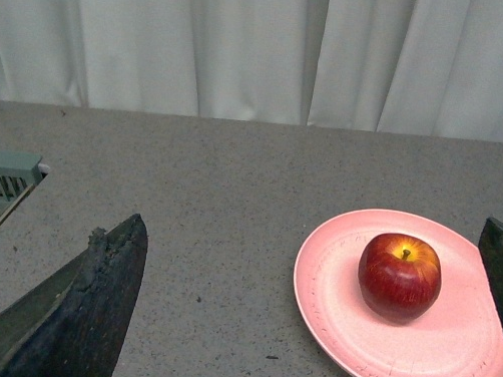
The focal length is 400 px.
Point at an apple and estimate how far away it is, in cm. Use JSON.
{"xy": [399, 266], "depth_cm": 36.3}
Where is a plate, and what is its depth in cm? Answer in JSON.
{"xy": [452, 348], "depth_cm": 37.2}
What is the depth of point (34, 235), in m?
0.475
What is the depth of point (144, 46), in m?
0.671
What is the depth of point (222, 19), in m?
0.637
